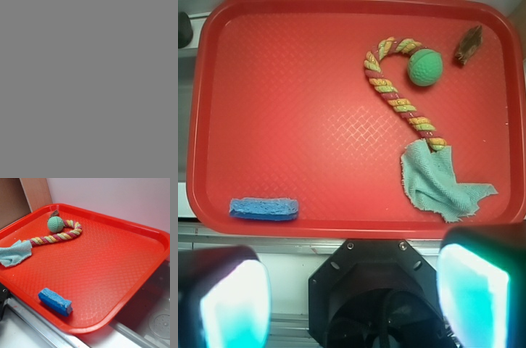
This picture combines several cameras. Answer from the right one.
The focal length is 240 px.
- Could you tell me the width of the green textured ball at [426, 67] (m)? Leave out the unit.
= 0.041
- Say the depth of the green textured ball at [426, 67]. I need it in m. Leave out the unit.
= 0.266
